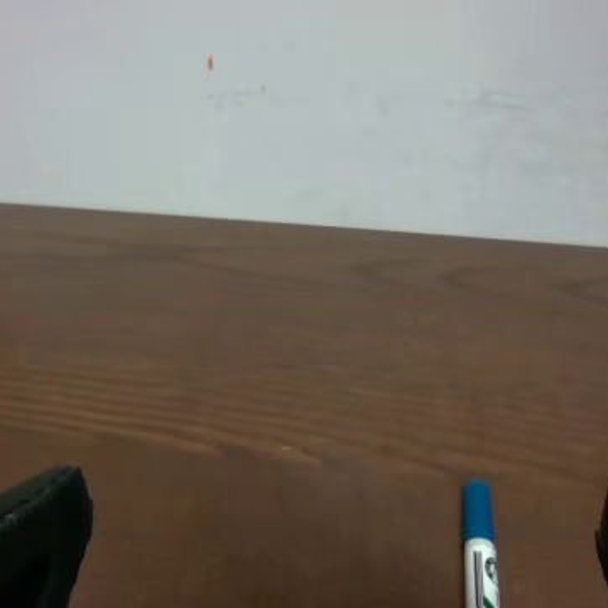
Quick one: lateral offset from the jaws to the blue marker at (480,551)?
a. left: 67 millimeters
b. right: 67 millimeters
b
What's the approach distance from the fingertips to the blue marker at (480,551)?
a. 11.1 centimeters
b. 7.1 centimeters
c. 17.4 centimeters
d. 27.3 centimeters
a
